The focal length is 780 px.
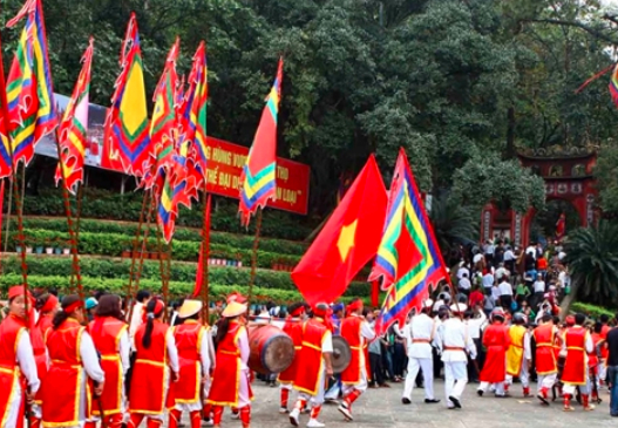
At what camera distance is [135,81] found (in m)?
10.4

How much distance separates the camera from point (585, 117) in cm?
3583

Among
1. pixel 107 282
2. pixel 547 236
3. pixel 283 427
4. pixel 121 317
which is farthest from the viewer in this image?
pixel 547 236

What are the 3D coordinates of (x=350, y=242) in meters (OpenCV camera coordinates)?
(0.54, 0.37, 10.43)

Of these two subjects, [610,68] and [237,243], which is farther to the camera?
[610,68]

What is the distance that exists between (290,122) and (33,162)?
8602 millimetres

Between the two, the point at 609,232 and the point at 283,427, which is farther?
the point at 609,232

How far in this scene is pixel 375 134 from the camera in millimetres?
25140

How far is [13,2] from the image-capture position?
65.4 ft

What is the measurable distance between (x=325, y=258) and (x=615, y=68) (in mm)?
25218

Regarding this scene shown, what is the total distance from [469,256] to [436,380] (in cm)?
1193

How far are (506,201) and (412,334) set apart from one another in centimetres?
1379

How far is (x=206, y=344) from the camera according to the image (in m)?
8.67

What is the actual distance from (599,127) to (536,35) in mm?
5161

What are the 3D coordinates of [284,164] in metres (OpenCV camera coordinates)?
(-0.92, -1.81, 28.92)

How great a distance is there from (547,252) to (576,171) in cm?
477

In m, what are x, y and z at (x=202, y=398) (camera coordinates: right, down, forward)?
(-1.29, 2.22, 9.34)

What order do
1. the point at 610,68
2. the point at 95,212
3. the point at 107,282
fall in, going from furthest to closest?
the point at 610,68 > the point at 95,212 > the point at 107,282

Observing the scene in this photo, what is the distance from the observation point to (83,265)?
20.4 m

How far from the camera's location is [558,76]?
37640mm

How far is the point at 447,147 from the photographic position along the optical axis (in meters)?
25.5

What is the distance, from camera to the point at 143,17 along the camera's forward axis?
26.3 meters

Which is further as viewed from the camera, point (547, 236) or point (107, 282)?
point (547, 236)
